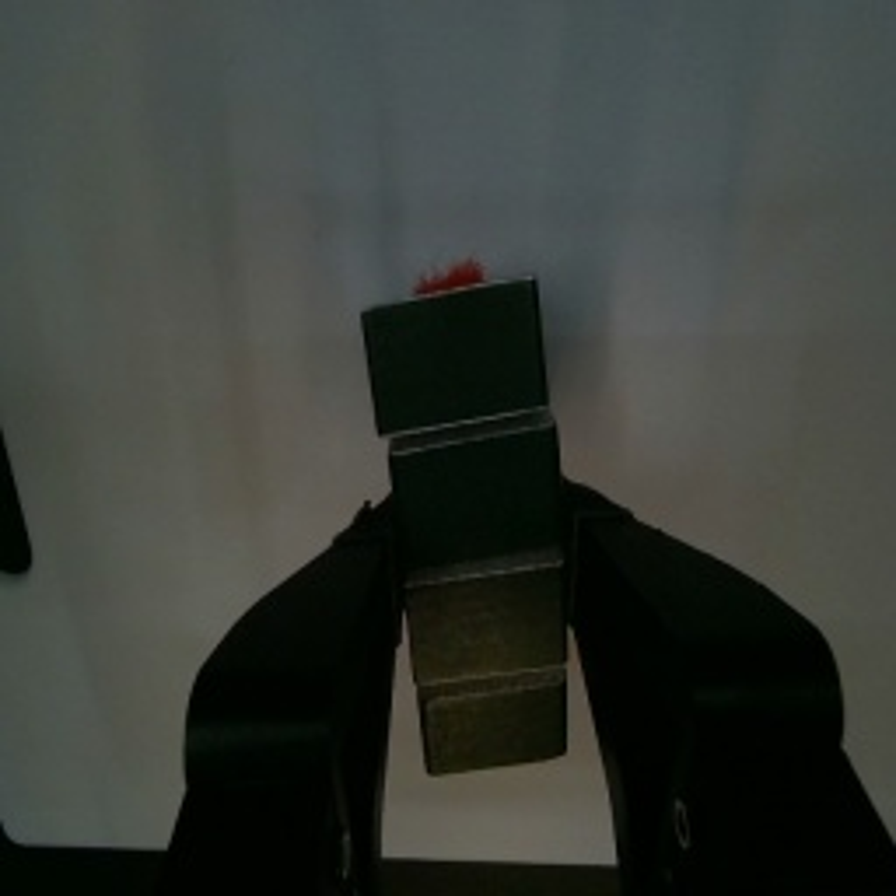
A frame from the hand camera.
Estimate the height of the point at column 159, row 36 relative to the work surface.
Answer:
It's 0.0 cm up.
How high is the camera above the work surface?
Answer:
It's 14.9 cm up.
